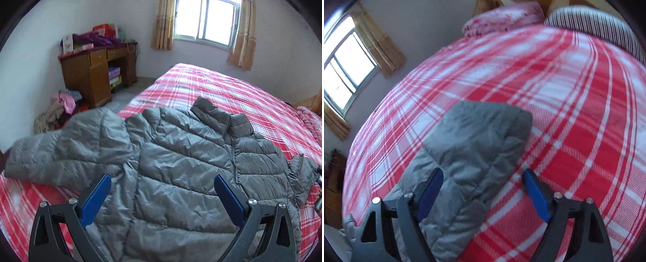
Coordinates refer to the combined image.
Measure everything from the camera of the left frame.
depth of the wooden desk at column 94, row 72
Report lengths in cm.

103.2 cm.

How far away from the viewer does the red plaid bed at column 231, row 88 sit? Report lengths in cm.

64.9 cm.

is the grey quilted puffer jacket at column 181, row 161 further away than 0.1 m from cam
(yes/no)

Yes.

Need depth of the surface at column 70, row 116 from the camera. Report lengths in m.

1.047 m.

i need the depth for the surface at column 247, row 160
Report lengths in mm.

229 mm.

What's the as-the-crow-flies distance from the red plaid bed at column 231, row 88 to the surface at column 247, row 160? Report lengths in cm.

61.0 cm.

